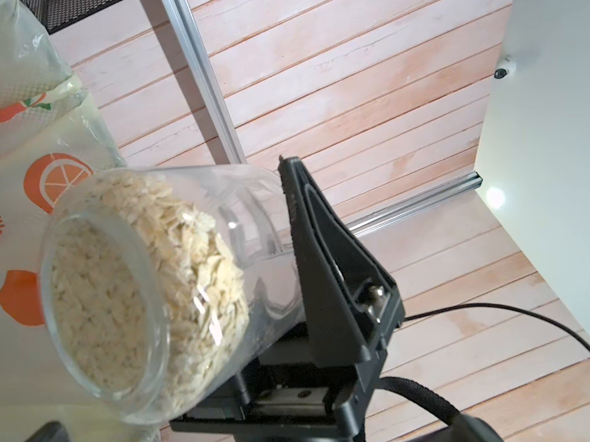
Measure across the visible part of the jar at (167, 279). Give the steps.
True size ~ 7.0 cm
Opposite edges: (150, 169), (189, 408)
Size in the image = sqrt((189 - 150)**2 + (408 - 169)**2) = 242 px
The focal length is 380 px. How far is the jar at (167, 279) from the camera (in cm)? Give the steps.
Depth = focal length * true size / size in the image = 380 * 7.0 / 242 = 11.0 cm
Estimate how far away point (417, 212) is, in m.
0.984
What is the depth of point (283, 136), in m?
0.724
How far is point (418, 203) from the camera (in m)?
0.985
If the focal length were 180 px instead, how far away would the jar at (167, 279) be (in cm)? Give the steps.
Depth = focal length * true size / size in the image = 180 * 7.0 / 242 = 5.2 cm
